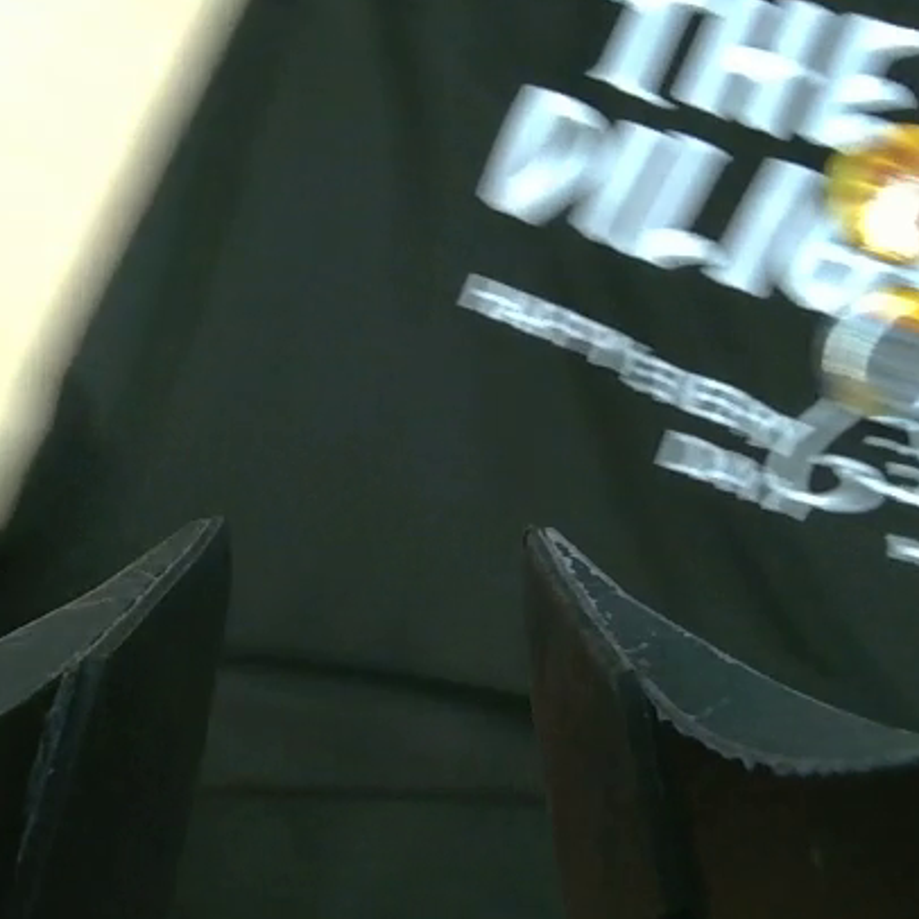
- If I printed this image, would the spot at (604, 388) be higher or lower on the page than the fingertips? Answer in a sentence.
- In the image, the spot at (604, 388) appears higher than the fingertips.
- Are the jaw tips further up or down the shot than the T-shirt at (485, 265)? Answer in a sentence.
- The jaw tips are further down in the shot.
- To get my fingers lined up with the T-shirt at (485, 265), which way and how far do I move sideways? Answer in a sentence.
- Seen from the wrist camera, the T-shirt at (485, 265) is offset from the fingertips by 3.1 cm right.
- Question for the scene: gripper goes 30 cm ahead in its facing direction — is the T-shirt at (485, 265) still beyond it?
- no
